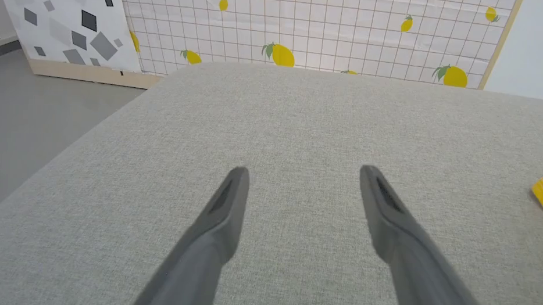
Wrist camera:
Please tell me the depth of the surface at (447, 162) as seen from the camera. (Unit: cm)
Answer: The surface at (447, 162) sits about 27.1 cm away.
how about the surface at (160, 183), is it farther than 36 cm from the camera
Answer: no
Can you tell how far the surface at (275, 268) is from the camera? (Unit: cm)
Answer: The surface at (275, 268) sits about 20.0 cm away.
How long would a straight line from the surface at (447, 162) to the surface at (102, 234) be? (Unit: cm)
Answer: 31.5 cm
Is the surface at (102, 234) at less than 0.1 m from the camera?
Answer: no
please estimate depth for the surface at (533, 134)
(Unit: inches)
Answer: The camera is 12.4 in from the surface at (533, 134).
